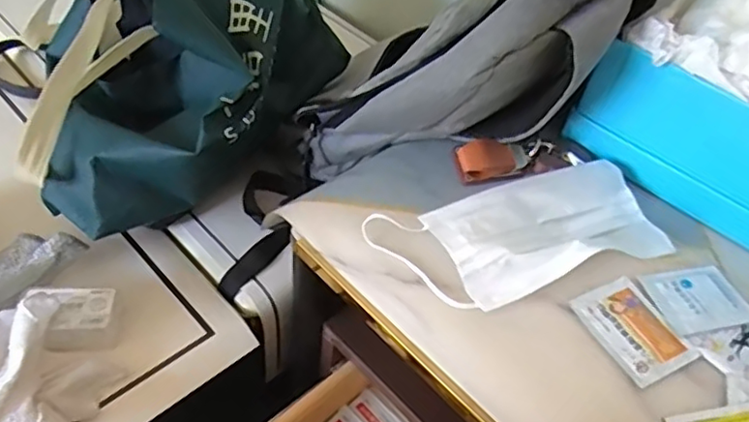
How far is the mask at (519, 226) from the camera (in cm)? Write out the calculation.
Endpoints: (373, 247), (628, 186)
True span ~ 18.8 cm
Span in the image = sqrt((628 - 373)**2 + (247 - 186)**2) = 262 px
Focal length ~ 620 px
Depth = focal length * true span / span in the image = 620 * 18.8 / 262 = 44.5 cm
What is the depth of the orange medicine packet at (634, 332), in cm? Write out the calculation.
Endpoints: (594, 288), (671, 373)
True span ~ 7.5 cm
Span in the image = sqrt((671 - 594)**2 + (373 - 288)**2) = 115 px
Depth = focal length * true span / span in the image = 620 * 7.5 / 115 = 40.4 cm
